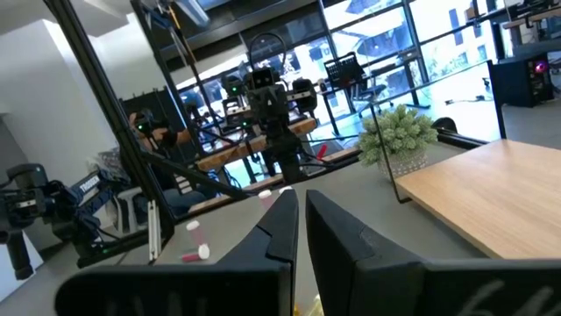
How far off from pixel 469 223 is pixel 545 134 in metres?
2.32

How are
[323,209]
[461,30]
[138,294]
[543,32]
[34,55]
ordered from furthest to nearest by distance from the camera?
[461,30] → [543,32] → [34,55] → [323,209] → [138,294]

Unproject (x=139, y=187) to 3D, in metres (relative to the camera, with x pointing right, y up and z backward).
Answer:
(-0.338, -0.072, -0.689)

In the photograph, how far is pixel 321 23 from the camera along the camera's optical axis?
315.1cm

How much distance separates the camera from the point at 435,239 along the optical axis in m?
0.33

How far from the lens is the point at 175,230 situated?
2.006ft

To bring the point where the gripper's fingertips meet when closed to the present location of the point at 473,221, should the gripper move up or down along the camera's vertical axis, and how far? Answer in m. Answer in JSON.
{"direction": "down", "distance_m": 0.049}

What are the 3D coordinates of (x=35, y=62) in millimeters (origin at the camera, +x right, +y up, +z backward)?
(-2036, 795, -2352)

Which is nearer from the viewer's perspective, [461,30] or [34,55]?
[34,55]

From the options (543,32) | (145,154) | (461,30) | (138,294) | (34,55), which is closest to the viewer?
(138,294)

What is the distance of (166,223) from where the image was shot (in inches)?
24.84

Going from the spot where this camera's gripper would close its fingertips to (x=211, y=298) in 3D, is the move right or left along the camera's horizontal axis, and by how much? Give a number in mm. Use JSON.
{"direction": "left", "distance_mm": 19}

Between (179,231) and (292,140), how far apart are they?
0.33m

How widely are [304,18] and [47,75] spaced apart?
8.250 ft

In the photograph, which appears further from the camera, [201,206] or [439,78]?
[439,78]

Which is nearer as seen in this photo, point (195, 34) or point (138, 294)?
point (138, 294)

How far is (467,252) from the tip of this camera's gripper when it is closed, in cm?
27.4

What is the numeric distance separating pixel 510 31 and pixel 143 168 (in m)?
3.62

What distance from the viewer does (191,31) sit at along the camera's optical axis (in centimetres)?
297.7

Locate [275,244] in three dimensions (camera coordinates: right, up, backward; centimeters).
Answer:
(-0.1, -2.0, -6.5)

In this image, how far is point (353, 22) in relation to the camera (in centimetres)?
316.1

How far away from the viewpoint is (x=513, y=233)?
0.27m

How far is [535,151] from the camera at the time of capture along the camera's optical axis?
370 millimetres

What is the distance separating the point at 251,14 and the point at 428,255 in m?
3.20

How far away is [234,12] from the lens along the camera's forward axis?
3004 millimetres

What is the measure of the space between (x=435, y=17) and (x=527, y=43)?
897 mm

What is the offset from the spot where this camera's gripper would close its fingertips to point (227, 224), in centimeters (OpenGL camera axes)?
(-10.8, -10.8, -43.2)
